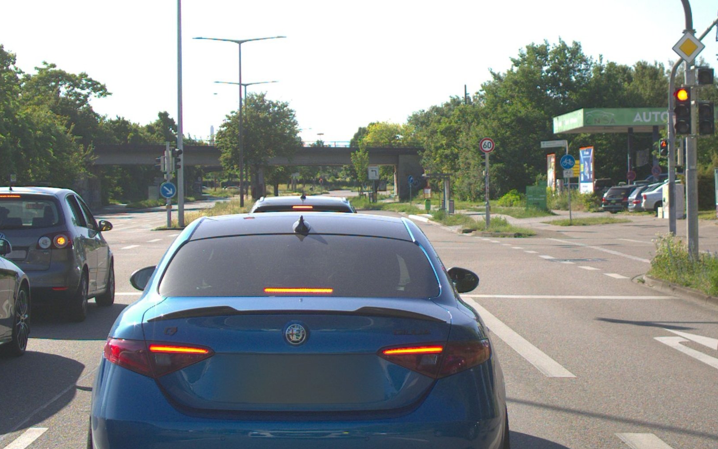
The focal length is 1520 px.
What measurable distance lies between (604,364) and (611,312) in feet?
20.4

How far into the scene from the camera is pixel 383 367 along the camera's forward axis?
617 centimetres

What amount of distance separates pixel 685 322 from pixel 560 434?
30.3 feet

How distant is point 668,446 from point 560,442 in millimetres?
661

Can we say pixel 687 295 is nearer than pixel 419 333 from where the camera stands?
No

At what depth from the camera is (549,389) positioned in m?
12.0

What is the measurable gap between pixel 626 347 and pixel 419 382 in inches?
387

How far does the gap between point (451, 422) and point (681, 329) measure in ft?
40.0

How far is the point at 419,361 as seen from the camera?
6.18 m

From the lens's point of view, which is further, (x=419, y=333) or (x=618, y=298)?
(x=618, y=298)

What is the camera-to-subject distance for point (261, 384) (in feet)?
20.2

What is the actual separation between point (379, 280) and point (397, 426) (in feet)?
2.24

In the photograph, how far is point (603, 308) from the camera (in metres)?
20.7

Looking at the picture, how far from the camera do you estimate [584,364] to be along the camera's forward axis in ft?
45.6

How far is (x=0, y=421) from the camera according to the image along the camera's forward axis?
10.1 meters

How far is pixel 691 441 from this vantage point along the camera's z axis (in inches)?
382

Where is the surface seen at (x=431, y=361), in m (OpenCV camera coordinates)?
(0.30, 0.55, 6.22)

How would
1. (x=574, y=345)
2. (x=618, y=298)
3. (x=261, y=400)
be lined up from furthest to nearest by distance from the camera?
1. (x=618, y=298)
2. (x=574, y=345)
3. (x=261, y=400)

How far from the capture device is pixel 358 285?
658 cm

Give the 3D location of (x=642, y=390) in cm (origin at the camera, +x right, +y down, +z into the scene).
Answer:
(225, 131, 1211)

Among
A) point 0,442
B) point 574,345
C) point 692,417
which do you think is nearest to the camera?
point 0,442

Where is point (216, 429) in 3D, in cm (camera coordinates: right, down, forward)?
(-57, 81, 610)

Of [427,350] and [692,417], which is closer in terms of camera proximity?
[427,350]
